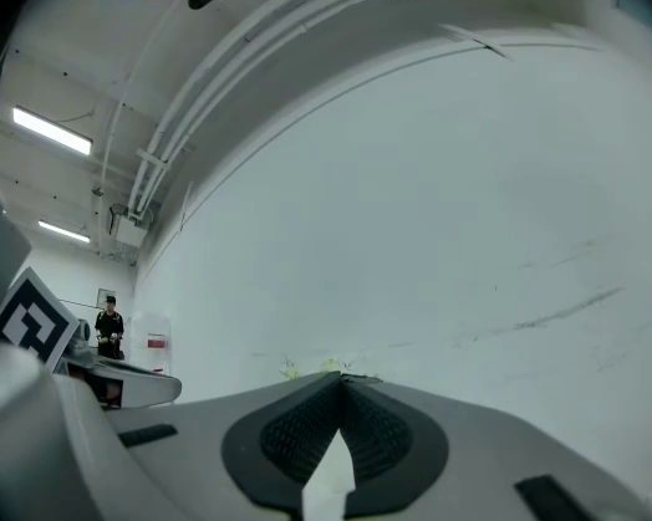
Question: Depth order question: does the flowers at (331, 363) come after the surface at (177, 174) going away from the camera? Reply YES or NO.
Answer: NO.

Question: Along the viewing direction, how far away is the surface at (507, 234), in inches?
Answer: 12.0 in, roughly.

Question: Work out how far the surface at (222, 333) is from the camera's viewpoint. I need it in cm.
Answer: 73.0 cm.

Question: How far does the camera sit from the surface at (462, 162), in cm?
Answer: Roughly 40.4 cm from the viewpoint.

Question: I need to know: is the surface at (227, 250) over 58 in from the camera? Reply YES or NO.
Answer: NO.

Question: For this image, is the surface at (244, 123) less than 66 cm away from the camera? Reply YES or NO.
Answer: NO.

